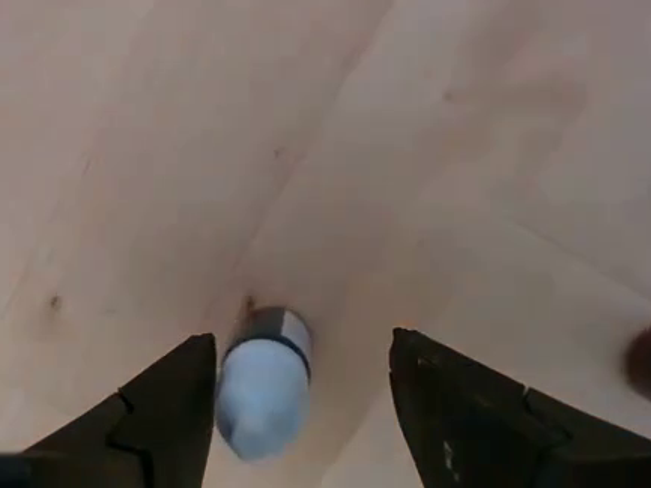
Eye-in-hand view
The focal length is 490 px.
Q: Where is the small pale food coloring bottle left-right relative to the gripper fingers, and how far in cm? Tell me briefly.
A: It's 0.8 cm to the left.
